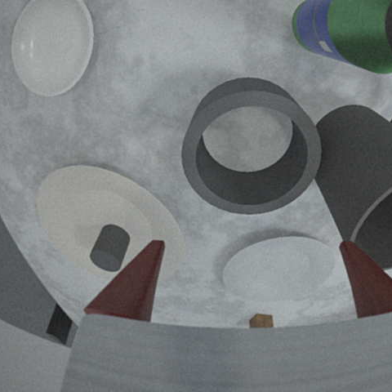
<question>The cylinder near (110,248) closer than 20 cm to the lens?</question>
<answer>no</answer>
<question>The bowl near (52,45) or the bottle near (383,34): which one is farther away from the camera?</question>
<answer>the bowl</answer>
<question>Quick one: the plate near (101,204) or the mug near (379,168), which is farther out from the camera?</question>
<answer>the plate</answer>
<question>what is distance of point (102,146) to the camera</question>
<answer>approx. 21.9 cm</answer>
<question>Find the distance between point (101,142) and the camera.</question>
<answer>approx. 21.7 cm</answer>
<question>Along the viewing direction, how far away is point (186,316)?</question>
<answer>approx. 41.4 cm</answer>
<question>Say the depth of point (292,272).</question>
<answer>approx. 29.9 cm</answer>
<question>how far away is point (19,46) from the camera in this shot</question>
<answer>approx. 14.9 cm</answer>
